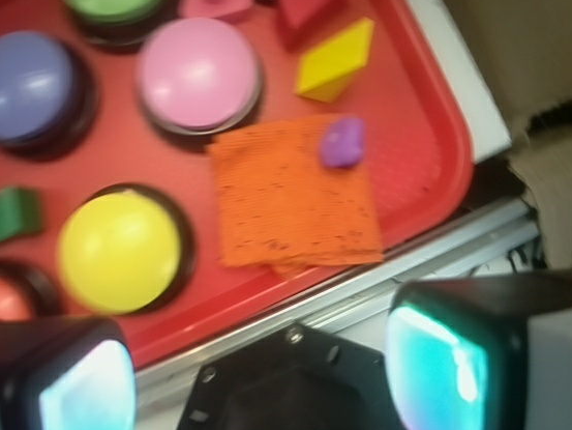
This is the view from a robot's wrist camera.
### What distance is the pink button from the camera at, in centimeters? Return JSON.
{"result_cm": 20.2}

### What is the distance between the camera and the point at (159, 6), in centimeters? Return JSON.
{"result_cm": 21.5}

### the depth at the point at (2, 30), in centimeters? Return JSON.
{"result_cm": 22.1}

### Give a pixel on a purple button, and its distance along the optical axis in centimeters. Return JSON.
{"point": [16, 87], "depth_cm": 18.8}

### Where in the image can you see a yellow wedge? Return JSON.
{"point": [335, 58]}

